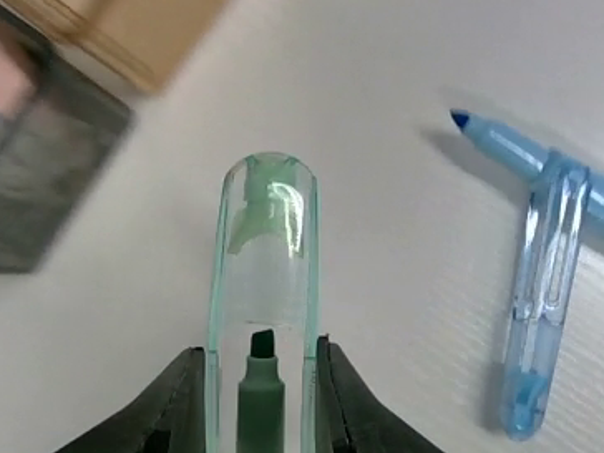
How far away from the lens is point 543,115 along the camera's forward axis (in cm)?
22.1

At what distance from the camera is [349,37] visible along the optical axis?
23.4 centimetres

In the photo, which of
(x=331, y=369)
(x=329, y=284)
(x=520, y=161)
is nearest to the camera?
(x=331, y=369)

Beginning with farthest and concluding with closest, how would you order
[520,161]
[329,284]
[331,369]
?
[329,284]
[520,161]
[331,369]

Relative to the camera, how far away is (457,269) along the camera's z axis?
0.720 feet

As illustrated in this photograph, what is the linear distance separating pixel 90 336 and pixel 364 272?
10.3 centimetres

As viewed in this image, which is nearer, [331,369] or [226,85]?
[331,369]

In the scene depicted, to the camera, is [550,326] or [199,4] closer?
[550,326]

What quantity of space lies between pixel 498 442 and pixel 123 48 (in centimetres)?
17.2

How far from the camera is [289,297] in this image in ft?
0.461

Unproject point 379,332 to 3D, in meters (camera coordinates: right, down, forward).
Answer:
(0.026, 0.036, 0.221)

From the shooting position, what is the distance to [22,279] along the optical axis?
243 millimetres

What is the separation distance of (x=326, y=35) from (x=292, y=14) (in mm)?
15

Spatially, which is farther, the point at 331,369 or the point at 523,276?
the point at 523,276

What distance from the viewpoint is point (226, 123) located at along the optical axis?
23.8 centimetres

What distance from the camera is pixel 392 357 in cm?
21.9

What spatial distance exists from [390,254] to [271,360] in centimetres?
9.3

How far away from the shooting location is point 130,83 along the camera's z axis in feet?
0.763

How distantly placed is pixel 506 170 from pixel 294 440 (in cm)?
12.3

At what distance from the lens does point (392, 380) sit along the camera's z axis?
21.8 centimetres

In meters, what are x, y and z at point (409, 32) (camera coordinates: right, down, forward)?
(0.037, -0.066, 0.231)

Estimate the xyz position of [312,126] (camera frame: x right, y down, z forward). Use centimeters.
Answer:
(0.4, -3.4, 23.3)

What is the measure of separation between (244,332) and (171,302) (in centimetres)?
9.9
